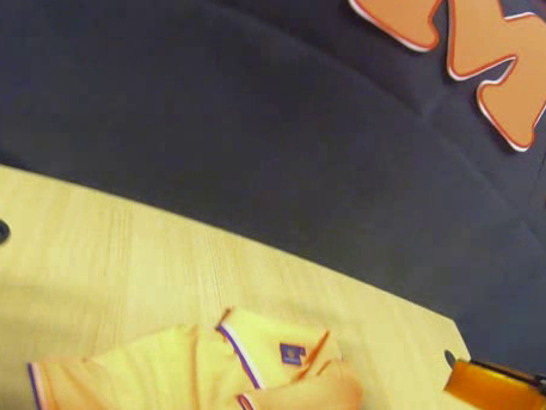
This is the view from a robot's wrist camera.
### How do the point at column 122, row 101 and the point at column 55, row 362 compare, which is closer to the camera?
1) the point at column 122, row 101
2) the point at column 55, row 362
2

### Tell me how much more distant the point at column 111, row 146 is than the point at column 145, row 338.
1) 4.7 cm
2) 28.1 cm
3) 15.5 cm
4) 8.5 cm
4

### Is the gap between the camera and the point at column 92, row 68 smaller than 70 cm?
1) Yes
2) No
1

